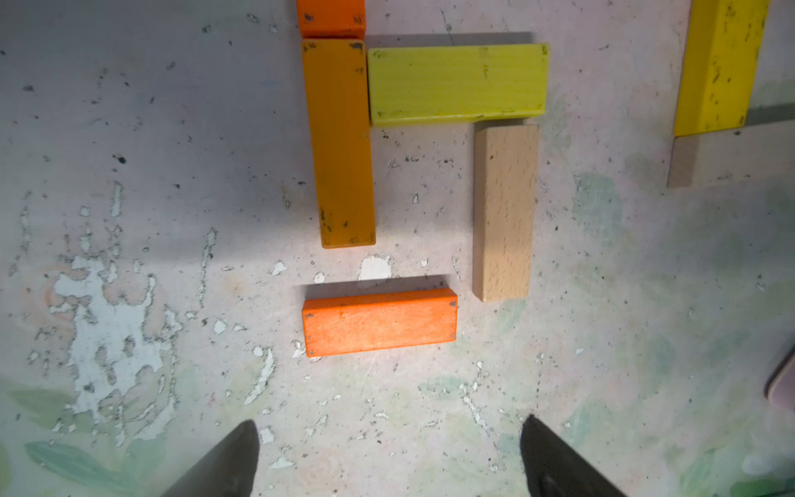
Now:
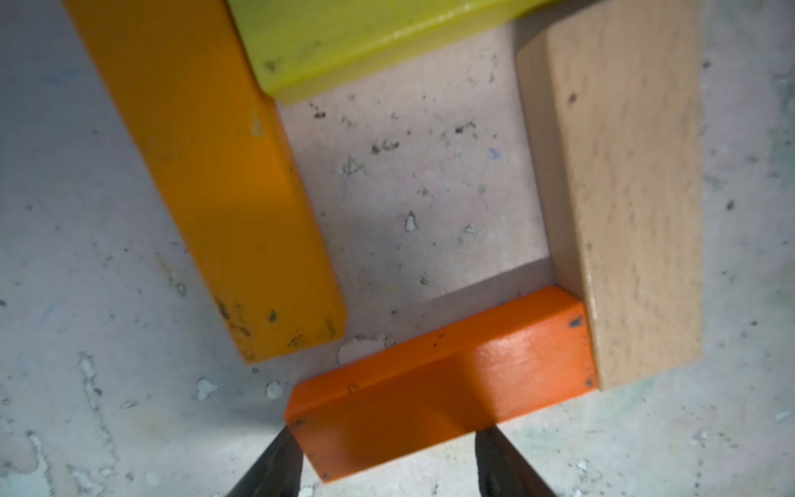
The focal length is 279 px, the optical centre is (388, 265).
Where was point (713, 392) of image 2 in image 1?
[547, 328]
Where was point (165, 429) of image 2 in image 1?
[242, 291]
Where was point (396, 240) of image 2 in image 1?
[406, 206]
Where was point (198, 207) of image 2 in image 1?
[326, 162]
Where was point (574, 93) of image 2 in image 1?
[492, 155]
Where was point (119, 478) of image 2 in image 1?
[196, 322]
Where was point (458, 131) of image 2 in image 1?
[445, 161]
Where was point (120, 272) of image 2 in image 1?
[257, 186]
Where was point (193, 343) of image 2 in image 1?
[283, 237]
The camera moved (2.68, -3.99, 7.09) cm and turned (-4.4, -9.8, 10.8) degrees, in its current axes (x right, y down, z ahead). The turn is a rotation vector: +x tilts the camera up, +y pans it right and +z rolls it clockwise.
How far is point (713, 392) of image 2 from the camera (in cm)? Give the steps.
In image 1: (547, 328)
Lens distortion: small, but non-square pixels can throw off triangulation
Estimated depth ≈ 10.0 cm
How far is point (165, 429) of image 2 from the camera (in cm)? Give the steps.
In image 1: (242, 291)
Lens distortion: small, but non-square pixels can throw off triangulation
Estimated depth ≈ 9.7 cm
